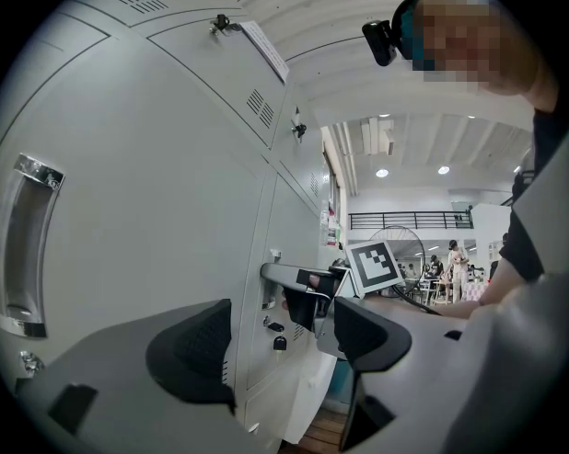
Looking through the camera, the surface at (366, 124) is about 338.6 centimeters away.
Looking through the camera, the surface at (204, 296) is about 12.8 centimeters away.
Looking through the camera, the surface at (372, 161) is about 463.1 centimeters away.
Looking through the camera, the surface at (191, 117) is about 11.4 centimeters away.
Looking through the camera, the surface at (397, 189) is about 521.9 centimeters away.
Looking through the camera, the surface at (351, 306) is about 7.0 centimeters away.
